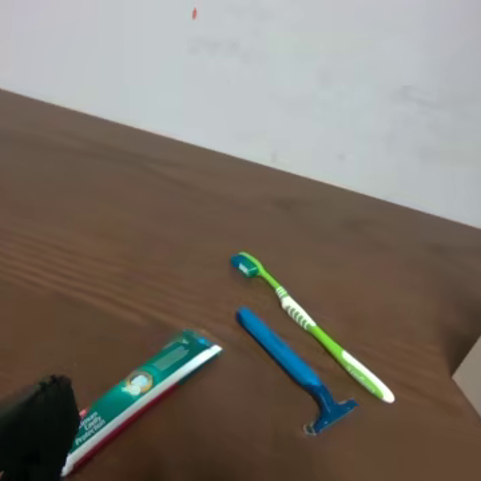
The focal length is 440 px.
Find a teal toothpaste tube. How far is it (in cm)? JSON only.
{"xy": [190, 352], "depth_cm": 29.5}
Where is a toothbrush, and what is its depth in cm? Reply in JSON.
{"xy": [243, 261], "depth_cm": 40.0}
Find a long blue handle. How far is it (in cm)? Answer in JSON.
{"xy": [299, 372], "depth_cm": 29.9}
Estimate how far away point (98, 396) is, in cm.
26.5
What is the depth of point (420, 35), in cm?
50.3
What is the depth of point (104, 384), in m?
0.273
